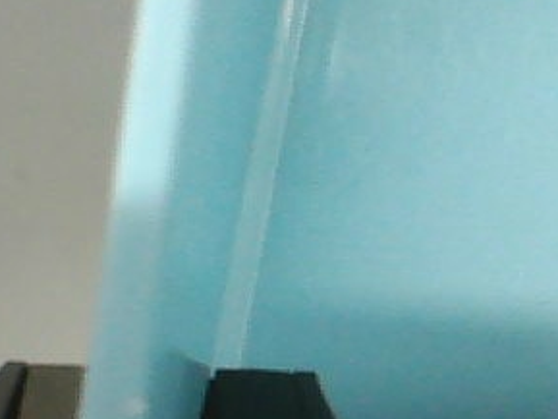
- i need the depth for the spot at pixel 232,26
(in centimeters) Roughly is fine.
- 12 centimeters
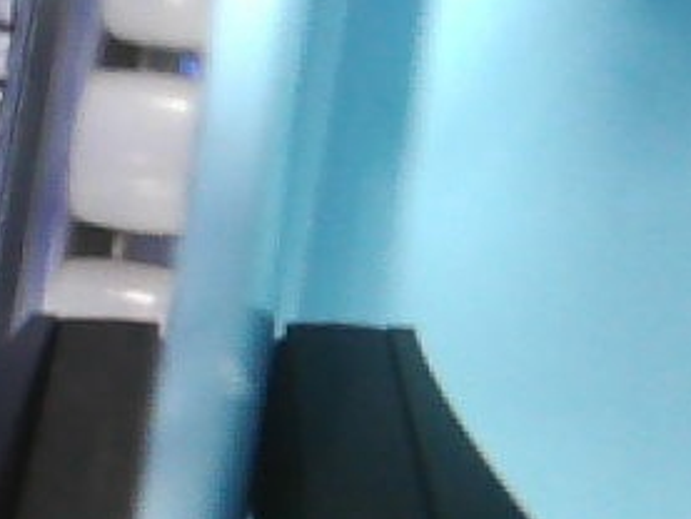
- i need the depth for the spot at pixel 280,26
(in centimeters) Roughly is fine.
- 10 centimeters
